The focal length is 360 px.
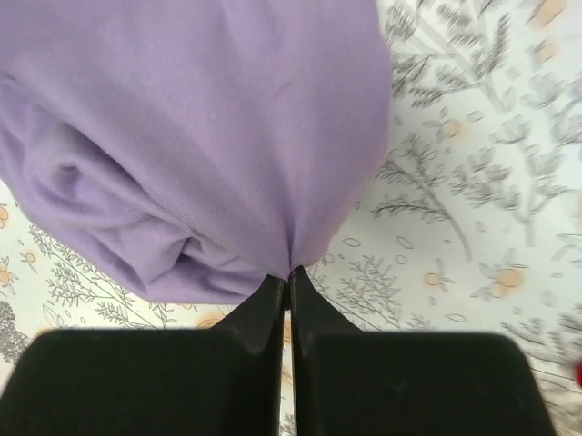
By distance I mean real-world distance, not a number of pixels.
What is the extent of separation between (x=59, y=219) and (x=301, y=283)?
0.163 m

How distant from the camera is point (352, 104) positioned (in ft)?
0.644

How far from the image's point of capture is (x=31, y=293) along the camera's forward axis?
312mm

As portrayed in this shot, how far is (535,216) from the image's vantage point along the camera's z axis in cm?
19.5

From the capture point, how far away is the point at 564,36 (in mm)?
172

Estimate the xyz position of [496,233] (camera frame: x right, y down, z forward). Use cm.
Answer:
(11.7, 0.7, 20.2)

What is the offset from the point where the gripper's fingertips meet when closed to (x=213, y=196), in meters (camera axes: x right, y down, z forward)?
(-0.039, -0.032, 0.035)

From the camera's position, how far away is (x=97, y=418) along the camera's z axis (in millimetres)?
29

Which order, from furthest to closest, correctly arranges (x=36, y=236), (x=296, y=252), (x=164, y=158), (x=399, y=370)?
1. (x=36, y=236)
2. (x=164, y=158)
3. (x=296, y=252)
4. (x=399, y=370)

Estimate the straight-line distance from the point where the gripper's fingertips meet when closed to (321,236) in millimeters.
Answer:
35

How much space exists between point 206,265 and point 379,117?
12.9 cm

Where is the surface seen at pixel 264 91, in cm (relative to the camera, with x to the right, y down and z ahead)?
(-1.5, -7.4, 20.3)

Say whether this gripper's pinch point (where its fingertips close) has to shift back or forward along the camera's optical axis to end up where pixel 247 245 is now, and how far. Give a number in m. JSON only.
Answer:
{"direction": "forward", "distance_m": 0.024}

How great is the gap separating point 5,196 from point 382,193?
0.299m

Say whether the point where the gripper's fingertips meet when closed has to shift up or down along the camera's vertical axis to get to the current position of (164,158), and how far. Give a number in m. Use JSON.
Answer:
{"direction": "up", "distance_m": 0.054}

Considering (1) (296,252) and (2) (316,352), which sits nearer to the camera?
(2) (316,352)

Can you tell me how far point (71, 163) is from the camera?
7.68 inches

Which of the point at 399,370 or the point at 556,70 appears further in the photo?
the point at 556,70

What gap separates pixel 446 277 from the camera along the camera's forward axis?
0.216 metres

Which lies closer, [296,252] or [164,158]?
[296,252]

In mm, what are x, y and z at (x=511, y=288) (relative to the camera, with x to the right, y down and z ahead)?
(129, 39, 208)

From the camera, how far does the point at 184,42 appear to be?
205 millimetres

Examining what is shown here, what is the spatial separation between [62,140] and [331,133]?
0.151 m

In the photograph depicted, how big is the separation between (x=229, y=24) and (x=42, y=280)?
0.263 metres

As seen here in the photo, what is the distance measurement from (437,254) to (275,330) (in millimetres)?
164

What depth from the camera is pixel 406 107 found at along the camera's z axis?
0.650 feet

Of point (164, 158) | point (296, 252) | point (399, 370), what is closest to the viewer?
point (399, 370)
